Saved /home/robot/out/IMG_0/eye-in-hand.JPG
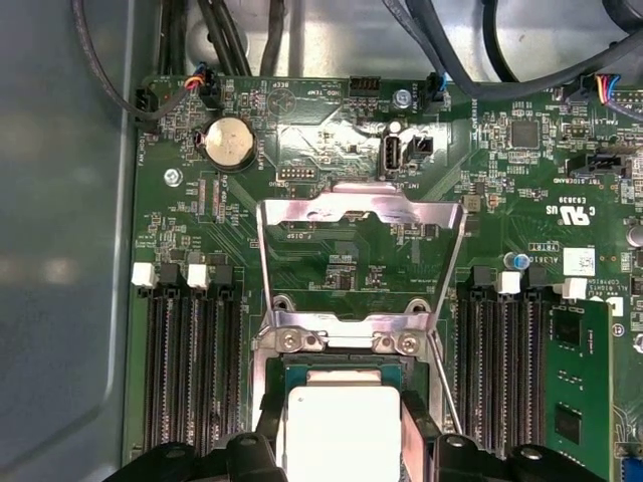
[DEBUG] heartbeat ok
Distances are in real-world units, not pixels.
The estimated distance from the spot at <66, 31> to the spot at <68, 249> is 3 inches.
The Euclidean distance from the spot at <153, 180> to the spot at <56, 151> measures 2 inches.
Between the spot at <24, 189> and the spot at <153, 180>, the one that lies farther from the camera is the spot at <153, 180>.
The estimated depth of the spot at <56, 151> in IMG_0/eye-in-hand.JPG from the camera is 5 inches.
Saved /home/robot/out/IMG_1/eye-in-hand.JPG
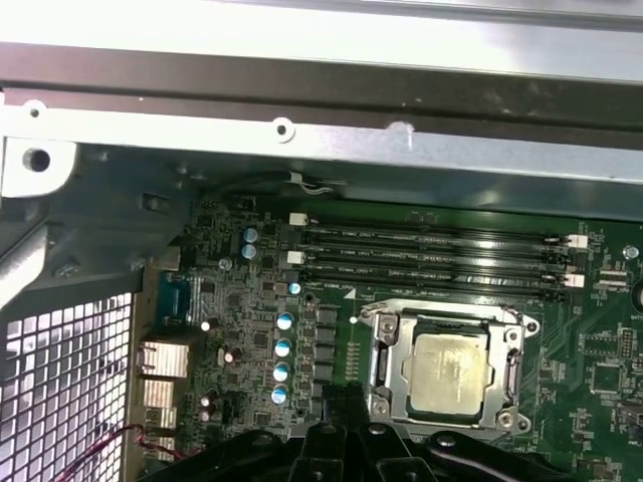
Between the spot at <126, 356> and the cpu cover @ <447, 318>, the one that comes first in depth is the spot at <126, 356>.
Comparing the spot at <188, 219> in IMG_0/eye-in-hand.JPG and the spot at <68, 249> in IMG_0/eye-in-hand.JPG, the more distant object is the spot at <188, 219> in IMG_0/eye-in-hand.JPG.
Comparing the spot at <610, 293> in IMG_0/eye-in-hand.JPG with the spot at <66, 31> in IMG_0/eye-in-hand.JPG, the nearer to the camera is the spot at <66, 31> in IMG_0/eye-in-hand.JPG.
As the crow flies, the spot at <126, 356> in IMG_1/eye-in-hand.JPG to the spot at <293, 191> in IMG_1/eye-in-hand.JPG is 5 inches.
